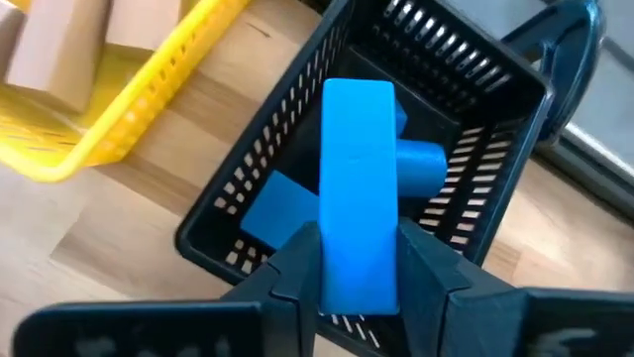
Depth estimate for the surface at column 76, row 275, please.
The surface at column 76, row 275 lies at roughly 15.2 cm from the camera.
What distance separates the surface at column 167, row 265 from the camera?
The distance from the camera to the surface at column 167, row 265 is 16.3 cm.
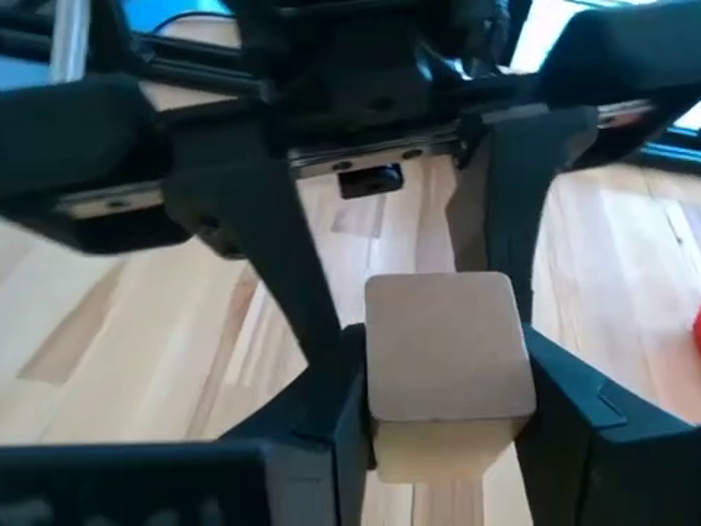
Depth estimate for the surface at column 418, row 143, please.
The surface at column 418, row 143 lies at roughly 13.6 cm from the camera.
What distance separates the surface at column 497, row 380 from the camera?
The distance from the camera to the surface at column 497, row 380 is 8.2 cm.
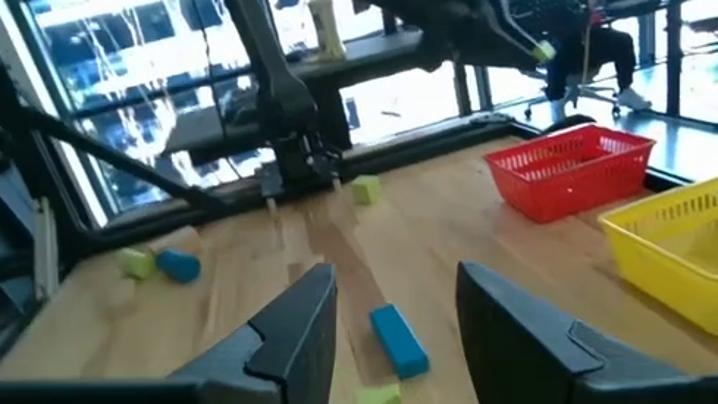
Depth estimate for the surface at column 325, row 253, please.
The surface at column 325, row 253 lies at roughly 55.4 cm from the camera.
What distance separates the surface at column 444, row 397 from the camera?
The distance from the camera to the surface at column 444, row 397 is 32.7 cm.
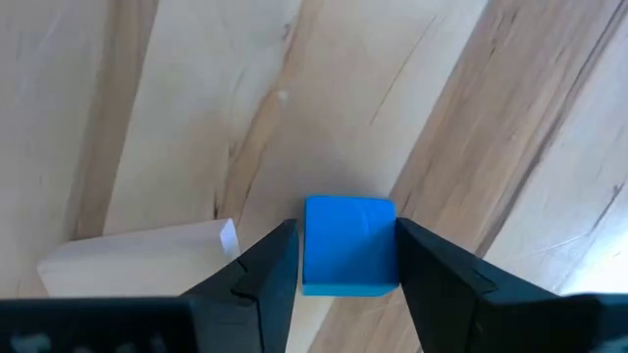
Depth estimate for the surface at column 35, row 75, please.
The surface at column 35, row 75 lies at roughly 10.2 cm from the camera.
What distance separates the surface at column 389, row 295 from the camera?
The distance from the camera to the surface at column 389, row 295 is 13.1 cm.
